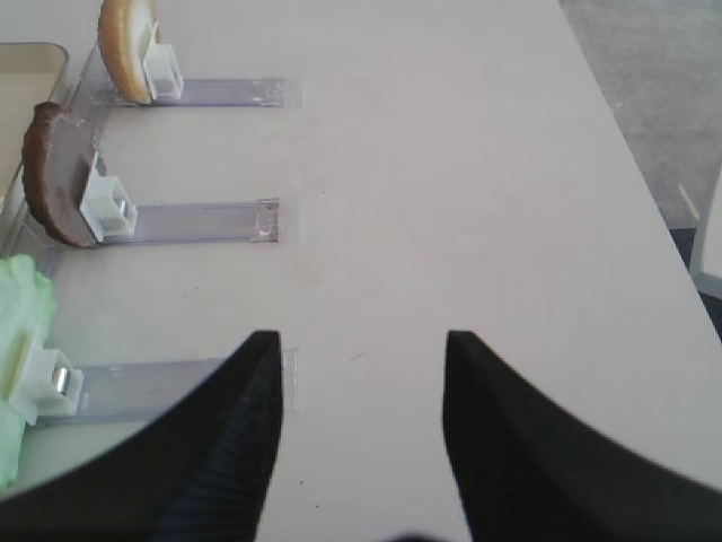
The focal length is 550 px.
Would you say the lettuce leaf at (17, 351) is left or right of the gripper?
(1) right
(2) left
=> 2
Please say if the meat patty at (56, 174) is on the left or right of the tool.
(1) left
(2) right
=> 1
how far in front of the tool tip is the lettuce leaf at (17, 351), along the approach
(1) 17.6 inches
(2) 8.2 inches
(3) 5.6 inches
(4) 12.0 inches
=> 3
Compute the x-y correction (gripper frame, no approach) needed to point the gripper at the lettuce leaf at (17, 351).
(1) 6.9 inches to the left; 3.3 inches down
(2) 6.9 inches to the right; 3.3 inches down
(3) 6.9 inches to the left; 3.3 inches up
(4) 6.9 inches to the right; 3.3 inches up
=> 1
